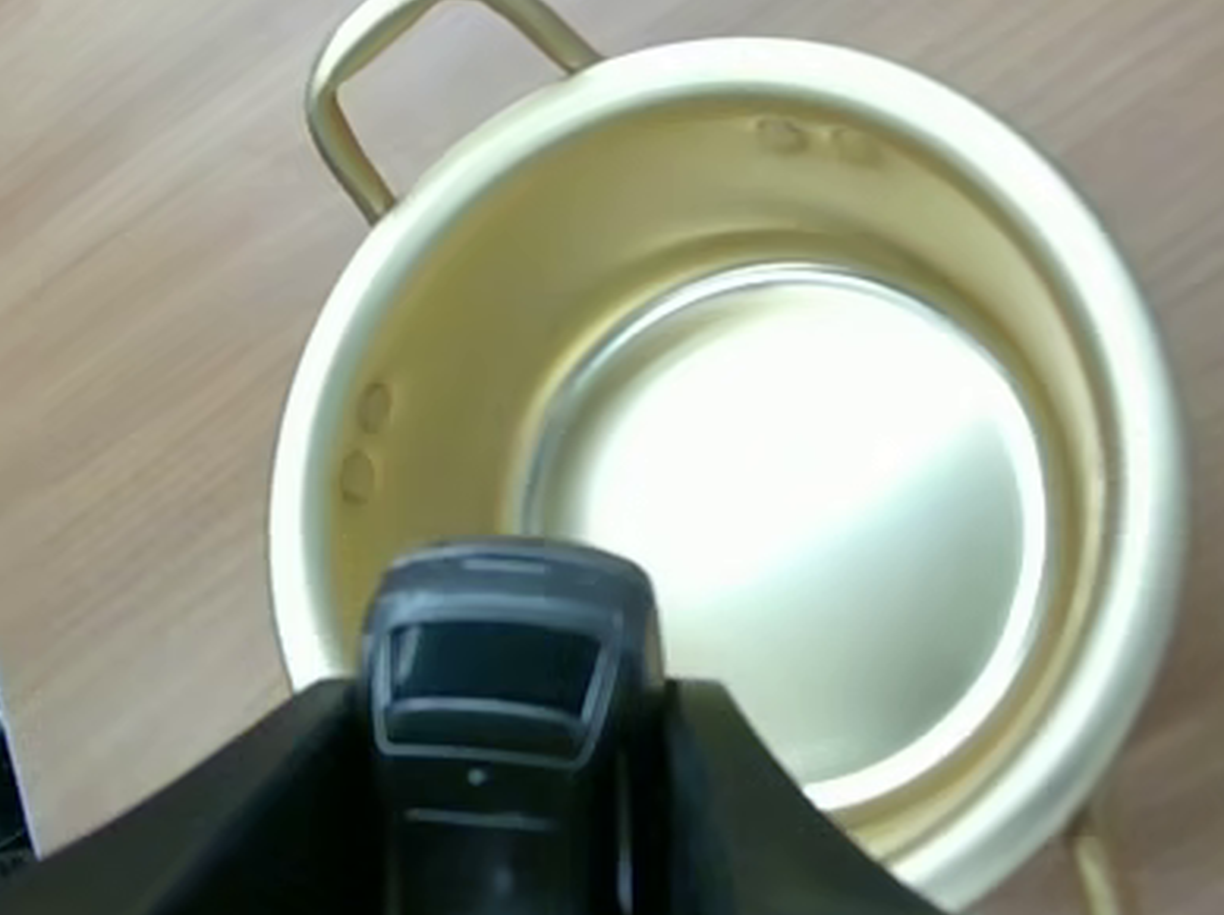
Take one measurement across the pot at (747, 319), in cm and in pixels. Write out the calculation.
Real size ≈ 16.6 cm
Edges: (297, 371), (1176, 563)
Size in pixels = √((1176 − 297)² + (563 − 371)²) = 900 px
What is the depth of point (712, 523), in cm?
27.6
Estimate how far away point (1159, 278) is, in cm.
26.0
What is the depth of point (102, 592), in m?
0.34
